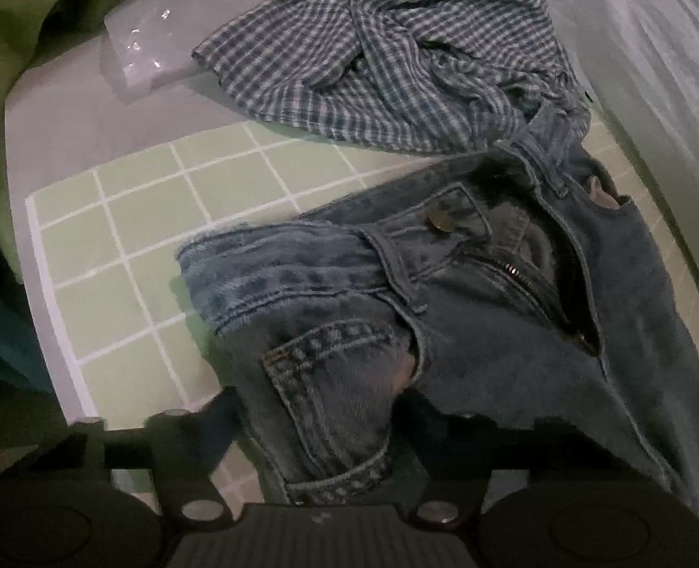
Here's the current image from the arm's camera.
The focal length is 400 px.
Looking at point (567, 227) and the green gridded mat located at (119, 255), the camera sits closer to the green gridded mat located at (119, 255).
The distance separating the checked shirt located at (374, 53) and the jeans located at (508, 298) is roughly 0.195 meters.
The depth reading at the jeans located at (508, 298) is 0.203 meters.
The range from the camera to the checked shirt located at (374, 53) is 0.250 meters.
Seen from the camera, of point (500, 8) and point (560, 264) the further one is point (500, 8).
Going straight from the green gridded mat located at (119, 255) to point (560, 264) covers 0.254 meters.
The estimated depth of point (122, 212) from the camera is 0.167 meters.
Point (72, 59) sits 0.190 meters from the camera.
